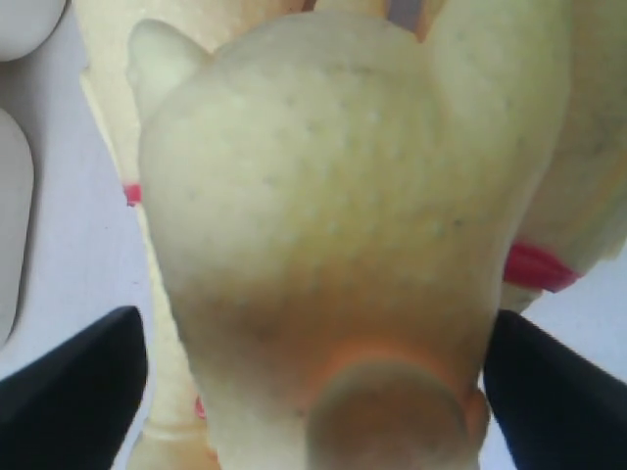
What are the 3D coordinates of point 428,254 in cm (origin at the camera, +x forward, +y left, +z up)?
(8.4, -2.0, -0.7)

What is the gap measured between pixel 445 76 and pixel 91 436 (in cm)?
9.6

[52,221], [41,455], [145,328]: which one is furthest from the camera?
[52,221]

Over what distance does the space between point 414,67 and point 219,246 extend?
4.8cm

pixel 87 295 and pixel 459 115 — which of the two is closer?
pixel 459 115

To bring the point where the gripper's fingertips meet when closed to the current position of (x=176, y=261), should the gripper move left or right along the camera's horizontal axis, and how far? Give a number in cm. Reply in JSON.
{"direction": "left", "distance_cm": 2.6}

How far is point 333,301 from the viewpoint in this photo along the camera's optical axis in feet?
0.271

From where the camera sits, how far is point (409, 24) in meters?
0.192

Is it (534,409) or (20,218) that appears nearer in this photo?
(534,409)

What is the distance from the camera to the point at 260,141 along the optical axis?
0.263 ft

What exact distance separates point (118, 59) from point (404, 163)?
124mm

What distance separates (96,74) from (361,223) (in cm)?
13.7

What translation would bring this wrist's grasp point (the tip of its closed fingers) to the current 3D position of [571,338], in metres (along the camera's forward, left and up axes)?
(0.049, -0.088, -0.012)

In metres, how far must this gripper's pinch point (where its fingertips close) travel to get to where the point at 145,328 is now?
0.149

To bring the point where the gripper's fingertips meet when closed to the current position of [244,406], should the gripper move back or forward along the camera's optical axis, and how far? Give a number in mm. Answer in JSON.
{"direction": "back", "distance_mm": 29}

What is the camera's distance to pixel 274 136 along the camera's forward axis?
0.080m

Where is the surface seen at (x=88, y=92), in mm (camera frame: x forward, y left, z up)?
(183, 84, 45)

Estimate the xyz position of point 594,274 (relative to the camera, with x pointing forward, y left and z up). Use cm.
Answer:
(16.7, -9.6, -2.1)

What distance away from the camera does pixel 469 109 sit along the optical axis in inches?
3.46

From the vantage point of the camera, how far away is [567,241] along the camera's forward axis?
0.415 feet

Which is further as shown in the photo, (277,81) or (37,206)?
(37,206)

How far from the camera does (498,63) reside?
8.9cm

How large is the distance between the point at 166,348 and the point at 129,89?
9.4cm

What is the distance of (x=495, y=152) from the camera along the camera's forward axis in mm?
88

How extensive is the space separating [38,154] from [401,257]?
0.257 m

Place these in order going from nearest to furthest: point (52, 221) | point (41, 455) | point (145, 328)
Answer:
point (41, 455), point (145, 328), point (52, 221)

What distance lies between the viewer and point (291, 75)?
0.268 ft
